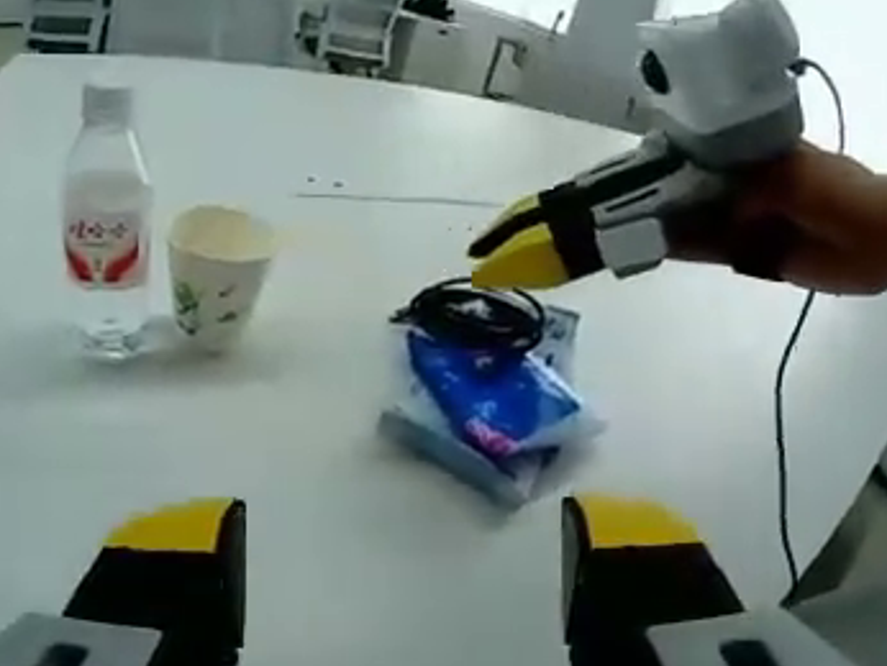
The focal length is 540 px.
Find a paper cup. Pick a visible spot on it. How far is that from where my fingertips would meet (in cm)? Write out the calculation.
Where the fingertips would meet: pixel (395, 475), depth ≈ 12.4 cm
Paper cup: pixel (226, 259), depth ≈ 30.2 cm
Ahead = object depth − fingertip depth = 30.2 − 12.4 = 17.8 cm
Right of the fingertips ≈ -10.1 cm
Down from the fingertips ≈ -5.4 cm
Straight-line distance = √(ahead² + right² + down²) = √(17.8² + (-10.1)² + (-5.4)²) = 21.2 cm
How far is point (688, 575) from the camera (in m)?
0.07
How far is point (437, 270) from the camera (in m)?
0.52
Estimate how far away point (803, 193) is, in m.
0.20
